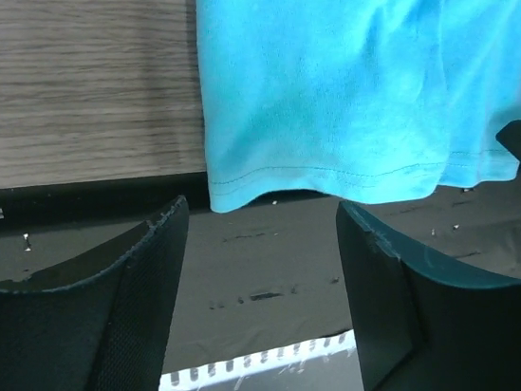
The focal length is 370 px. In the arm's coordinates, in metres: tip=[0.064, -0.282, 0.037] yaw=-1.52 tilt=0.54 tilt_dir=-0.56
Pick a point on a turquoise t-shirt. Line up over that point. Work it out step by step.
Turquoise t-shirt: pixel (348, 78)
Going straight down, the gripper lands at: (252, 191)
Offset right in the image ≈ 0.043 m
Offset up in the image ≈ 0.047 m
Image right, in the arm's axes = (cos(yaw), sin(yaw)) = (cos(-1.52), sin(-1.52)) = (0.051, -0.999)
Image up, in the arm's axes = (-sin(yaw), cos(yaw)) = (0.999, 0.051)
Move = offset right × image right + offset up × image up = 0.043 × (0.051, -0.999) + 0.047 × (0.999, 0.051) = (0.049, -0.041) m
Goal = tip + move = (0.064, -0.282) + (0.049, -0.041) = (0.113, -0.323) m
Length of the move = √(0.049² + (-0.041)²) = 0.064 m
Lined up before the move (within 0.02 m)? 0.064 ≥ 0.02, so no
